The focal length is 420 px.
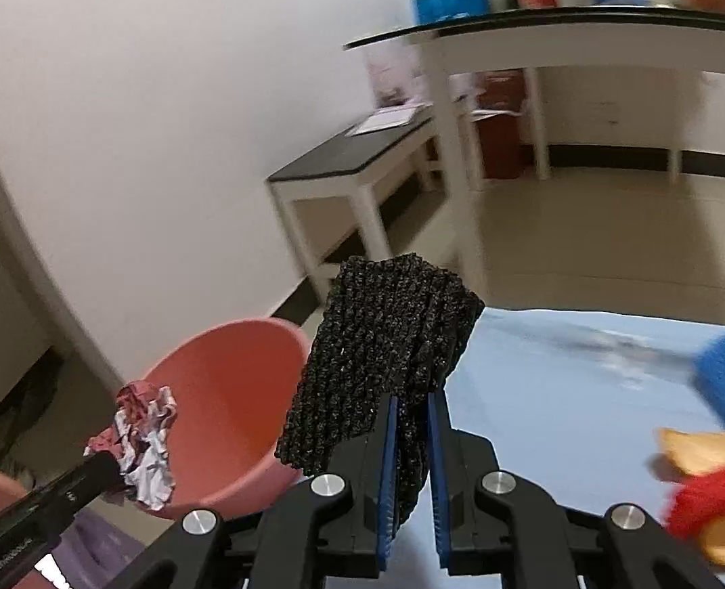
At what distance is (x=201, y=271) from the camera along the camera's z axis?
0.987 meters

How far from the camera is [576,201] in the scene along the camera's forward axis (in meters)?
1.458

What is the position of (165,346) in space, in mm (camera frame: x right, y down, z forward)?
(-472, 120, 911)

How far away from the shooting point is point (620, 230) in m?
1.231

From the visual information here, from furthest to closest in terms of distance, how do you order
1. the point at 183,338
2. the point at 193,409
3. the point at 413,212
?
the point at 413,212
the point at 183,338
the point at 193,409

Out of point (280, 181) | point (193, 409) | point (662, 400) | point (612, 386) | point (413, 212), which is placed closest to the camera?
point (662, 400)

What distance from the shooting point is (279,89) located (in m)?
1.120

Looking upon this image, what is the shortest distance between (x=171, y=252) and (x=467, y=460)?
95.9cm

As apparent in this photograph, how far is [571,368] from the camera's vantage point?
0.288 meters

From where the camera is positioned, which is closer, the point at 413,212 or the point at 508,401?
the point at 508,401

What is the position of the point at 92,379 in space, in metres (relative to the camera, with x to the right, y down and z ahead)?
(-1.125, 0.337, 1.433)

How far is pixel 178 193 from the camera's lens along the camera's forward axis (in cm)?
90.4

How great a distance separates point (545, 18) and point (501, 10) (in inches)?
47.53

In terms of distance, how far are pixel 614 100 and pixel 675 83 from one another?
0.305m

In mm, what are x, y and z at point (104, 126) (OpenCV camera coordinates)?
(-560, -351, 714)

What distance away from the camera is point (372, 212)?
41.33 inches

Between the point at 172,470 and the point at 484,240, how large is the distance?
1.271 m

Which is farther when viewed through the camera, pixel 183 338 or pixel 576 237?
pixel 576 237

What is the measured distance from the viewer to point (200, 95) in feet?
2.965

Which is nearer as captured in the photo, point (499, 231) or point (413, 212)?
point (499, 231)

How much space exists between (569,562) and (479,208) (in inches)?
65.76

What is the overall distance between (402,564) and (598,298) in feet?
3.415

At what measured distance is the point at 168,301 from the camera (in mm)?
911
